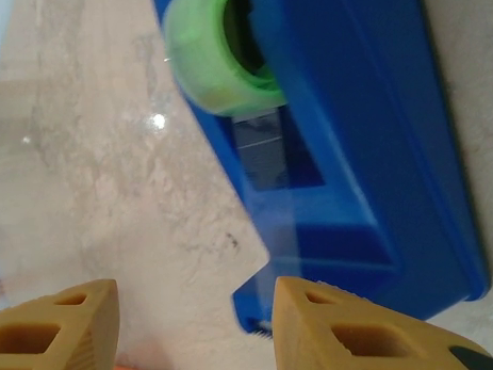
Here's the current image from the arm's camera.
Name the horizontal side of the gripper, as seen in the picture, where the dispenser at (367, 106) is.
right
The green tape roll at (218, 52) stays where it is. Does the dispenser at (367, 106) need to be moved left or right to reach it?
left
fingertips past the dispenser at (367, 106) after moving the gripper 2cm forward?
No.
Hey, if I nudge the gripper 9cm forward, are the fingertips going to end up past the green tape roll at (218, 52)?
Yes.
